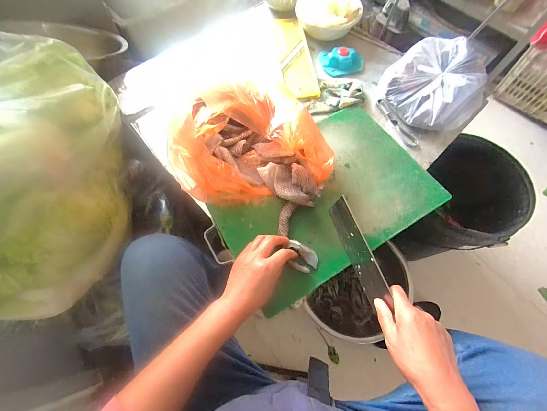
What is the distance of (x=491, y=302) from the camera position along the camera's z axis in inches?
33.17

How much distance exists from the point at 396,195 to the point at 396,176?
0.05 metres

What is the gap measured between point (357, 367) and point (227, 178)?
2.258 ft

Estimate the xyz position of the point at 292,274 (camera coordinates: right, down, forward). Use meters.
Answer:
(0.035, 0.128, 0.453)

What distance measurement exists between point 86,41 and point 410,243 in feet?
3.98

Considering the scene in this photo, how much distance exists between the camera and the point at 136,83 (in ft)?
2.27

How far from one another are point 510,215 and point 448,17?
116.1 cm

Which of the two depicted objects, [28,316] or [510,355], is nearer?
[510,355]

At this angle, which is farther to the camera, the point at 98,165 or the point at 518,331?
the point at 518,331

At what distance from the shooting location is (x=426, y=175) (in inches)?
21.25

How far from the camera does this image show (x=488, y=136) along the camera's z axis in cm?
127.1

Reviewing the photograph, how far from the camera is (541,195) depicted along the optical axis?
0.98 meters

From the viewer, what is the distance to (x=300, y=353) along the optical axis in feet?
2.49

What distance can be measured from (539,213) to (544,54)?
0.65 meters

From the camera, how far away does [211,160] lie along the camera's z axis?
49.7 centimetres

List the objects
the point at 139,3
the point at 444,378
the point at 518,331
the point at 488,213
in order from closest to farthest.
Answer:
the point at 444,378
the point at 488,213
the point at 518,331
the point at 139,3

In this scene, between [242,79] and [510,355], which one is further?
[242,79]

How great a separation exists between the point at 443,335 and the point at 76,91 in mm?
711

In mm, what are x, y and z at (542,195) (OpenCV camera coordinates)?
(1089, -40, 977)

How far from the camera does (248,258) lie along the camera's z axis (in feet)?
1.31

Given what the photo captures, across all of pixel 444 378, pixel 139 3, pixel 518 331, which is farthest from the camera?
pixel 139 3

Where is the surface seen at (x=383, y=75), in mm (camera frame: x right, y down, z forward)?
(313, -370, 690)

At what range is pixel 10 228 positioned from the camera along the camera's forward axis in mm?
363
